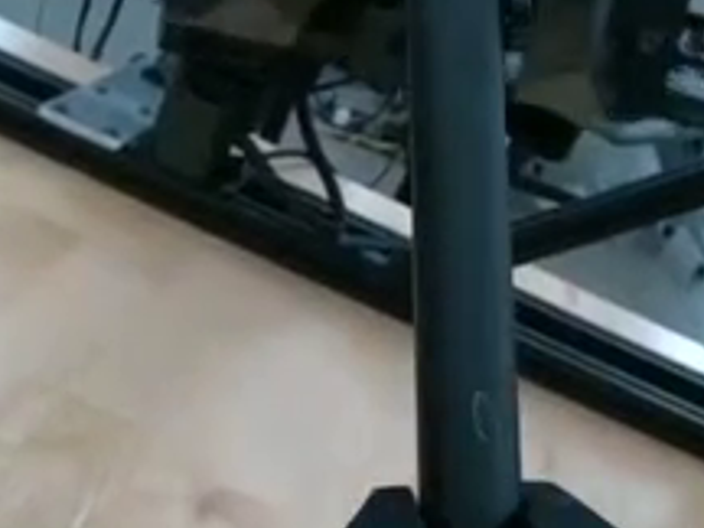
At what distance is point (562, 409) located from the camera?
56.5cm

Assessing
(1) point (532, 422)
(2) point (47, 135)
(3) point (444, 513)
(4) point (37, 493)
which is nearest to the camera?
(3) point (444, 513)

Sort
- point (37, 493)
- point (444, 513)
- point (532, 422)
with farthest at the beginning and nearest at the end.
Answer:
point (532, 422)
point (37, 493)
point (444, 513)

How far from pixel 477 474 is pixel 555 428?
459 mm

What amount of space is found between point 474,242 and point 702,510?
18.70 inches

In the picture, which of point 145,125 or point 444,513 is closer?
point 444,513

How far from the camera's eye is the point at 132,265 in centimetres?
51.5

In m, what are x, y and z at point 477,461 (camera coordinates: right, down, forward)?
(0.012, 0.018, 0.098)

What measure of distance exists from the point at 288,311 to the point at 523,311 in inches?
6.19

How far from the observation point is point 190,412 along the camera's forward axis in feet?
1.405

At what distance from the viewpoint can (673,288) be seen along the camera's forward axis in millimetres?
3481

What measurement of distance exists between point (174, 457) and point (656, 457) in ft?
0.939

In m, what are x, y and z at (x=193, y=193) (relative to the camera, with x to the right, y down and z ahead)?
(-0.086, -0.037, 0.579)

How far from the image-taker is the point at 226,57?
0.570 metres

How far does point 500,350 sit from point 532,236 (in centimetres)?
46.4

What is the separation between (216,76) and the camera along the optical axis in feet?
1.880

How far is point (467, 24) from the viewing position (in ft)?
0.355

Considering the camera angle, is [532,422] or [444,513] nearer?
[444,513]

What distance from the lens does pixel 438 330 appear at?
102 millimetres

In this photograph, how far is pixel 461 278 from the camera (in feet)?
0.338

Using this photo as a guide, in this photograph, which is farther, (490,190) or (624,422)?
(624,422)

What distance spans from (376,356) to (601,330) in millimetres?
176

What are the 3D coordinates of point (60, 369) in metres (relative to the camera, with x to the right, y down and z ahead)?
(-0.116, 0.042, 0.418)
